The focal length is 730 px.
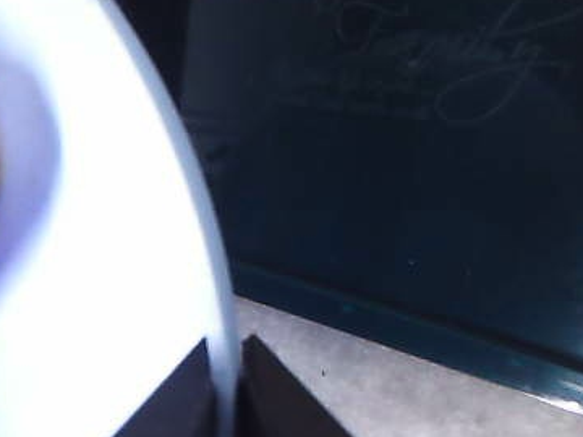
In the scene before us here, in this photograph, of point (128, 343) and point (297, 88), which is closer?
point (128, 343)

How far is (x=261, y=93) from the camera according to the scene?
242mm

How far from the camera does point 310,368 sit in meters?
0.236

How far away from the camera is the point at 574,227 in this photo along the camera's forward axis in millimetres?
190

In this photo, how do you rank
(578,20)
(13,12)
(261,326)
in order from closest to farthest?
(13,12)
(578,20)
(261,326)

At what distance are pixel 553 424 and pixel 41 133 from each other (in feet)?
0.478

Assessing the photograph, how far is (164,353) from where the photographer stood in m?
0.131

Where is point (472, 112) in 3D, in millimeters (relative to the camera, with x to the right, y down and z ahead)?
(49, -29, 203)

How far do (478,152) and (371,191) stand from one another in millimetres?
34

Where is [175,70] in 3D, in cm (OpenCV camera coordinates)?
(-4.2, -5.5, 26.3)

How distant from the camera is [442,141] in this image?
0.208m

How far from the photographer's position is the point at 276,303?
23.8cm

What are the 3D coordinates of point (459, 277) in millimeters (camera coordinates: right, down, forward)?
(46, 16, 206)

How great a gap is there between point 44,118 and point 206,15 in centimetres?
13.1

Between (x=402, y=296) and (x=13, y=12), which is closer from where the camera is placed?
(x=13, y=12)

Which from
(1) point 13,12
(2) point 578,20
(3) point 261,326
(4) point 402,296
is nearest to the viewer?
(1) point 13,12

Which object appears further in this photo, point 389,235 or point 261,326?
point 261,326

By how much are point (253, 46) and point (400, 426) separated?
12.9 centimetres

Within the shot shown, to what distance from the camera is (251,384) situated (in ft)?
0.335

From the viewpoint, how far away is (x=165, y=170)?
0.313 ft

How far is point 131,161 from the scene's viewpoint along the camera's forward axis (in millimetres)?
127

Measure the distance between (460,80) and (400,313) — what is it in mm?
68

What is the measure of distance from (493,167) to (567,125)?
21 mm
